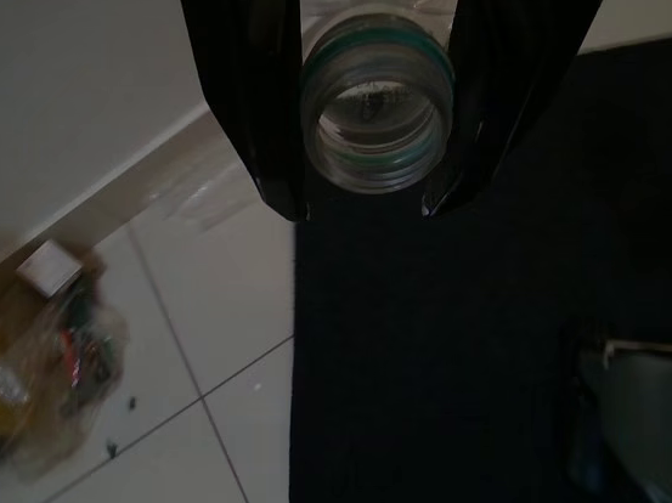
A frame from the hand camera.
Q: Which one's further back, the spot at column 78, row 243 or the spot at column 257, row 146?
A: Between the spot at column 257, row 146 and the spot at column 78, row 243, the one that lies farther from the camera is the spot at column 78, row 243.
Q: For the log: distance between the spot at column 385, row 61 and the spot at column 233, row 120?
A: Going straight from the spot at column 385, row 61 to the spot at column 233, row 120 covers 0.026m.
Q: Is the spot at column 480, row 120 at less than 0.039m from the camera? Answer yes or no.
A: no
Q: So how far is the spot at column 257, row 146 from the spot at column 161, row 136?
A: The spot at column 161, row 136 lies at a distance from the spot at column 257, row 146 of about 0.767m.
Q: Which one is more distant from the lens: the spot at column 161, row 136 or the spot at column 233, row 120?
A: Of the spot at column 161, row 136 and the spot at column 233, row 120, the one with the larger depth is the spot at column 161, row 136.
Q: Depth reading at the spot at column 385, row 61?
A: The scene depth at the spot at column 385, row 61 is 0.079m.
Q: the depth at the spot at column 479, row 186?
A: The spot at column 479, row 186 appears at a camera distance of 0.089m.
